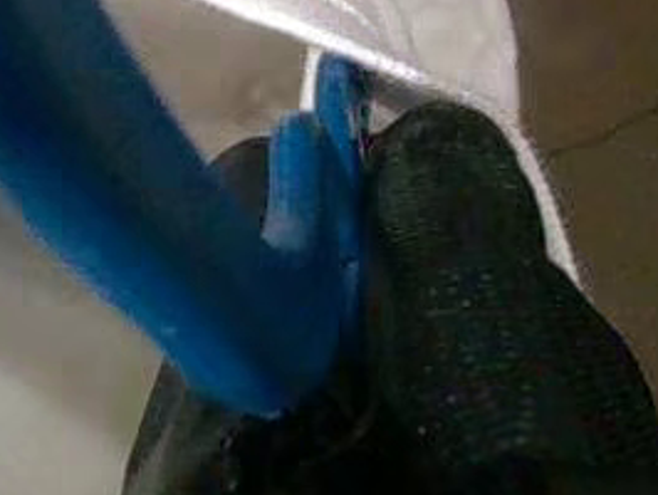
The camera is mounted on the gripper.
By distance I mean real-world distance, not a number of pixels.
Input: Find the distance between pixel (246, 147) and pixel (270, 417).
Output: approximately 2.9 cm
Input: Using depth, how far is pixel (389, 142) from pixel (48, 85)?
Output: approximately 3.8 cm
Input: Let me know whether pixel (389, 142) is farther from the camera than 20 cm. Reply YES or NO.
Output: NO
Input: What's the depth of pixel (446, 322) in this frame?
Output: approximately 6.5 cm
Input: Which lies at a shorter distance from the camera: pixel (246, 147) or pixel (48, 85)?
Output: pixel (48, 85)
